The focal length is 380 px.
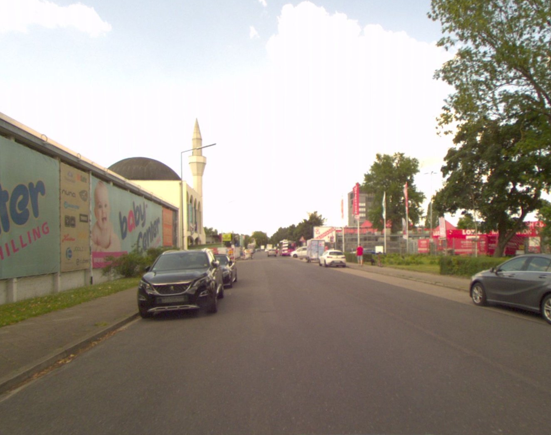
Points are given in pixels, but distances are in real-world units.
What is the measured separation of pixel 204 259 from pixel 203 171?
226ft

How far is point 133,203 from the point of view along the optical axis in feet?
110

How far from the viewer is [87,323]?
29.4ft

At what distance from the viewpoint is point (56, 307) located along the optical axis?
37.0 feet

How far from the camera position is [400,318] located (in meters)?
8.39

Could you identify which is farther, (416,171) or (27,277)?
(416,171)

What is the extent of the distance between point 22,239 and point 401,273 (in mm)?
19809

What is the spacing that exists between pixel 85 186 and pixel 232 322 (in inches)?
762

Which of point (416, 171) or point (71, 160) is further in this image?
point (416, 171)

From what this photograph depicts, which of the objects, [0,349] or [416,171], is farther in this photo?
[416,171]

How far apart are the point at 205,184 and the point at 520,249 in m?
59.0

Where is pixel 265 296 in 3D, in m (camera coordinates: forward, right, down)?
(13.00, -0.30, 2.78)

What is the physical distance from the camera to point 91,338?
7522 mm

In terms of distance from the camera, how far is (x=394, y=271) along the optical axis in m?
24.6

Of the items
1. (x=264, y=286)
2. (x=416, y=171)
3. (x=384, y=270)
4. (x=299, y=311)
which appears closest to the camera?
(x=299, y=311)

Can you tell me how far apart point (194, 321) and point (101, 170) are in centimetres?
2038

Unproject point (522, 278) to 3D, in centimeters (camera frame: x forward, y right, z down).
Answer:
(796, 552, 136)

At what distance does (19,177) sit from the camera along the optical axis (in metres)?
17.9

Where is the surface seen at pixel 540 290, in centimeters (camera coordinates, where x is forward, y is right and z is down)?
(719, 538, 146)

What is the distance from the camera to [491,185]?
2500 cm

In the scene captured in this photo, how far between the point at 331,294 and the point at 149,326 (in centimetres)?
651

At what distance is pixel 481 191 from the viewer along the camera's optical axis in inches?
1126

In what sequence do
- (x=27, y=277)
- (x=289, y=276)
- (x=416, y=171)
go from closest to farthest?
(x=27, y=277), (x=289, y=276), (x=416, y=171)
